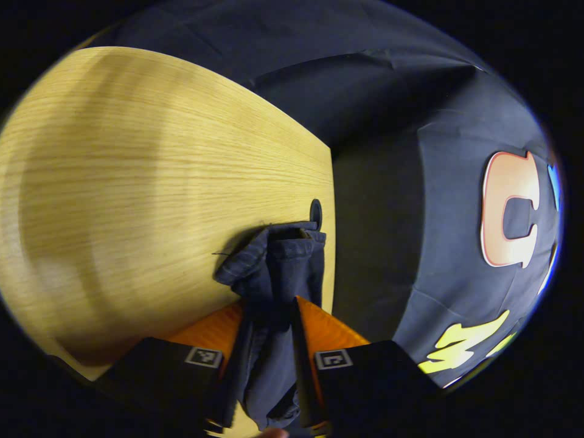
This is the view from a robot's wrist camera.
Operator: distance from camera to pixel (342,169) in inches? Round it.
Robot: 15 in
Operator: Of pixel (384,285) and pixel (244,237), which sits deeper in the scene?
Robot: Pixel (384,285)
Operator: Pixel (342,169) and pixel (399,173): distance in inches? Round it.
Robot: 5 in
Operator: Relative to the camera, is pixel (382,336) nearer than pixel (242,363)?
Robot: No
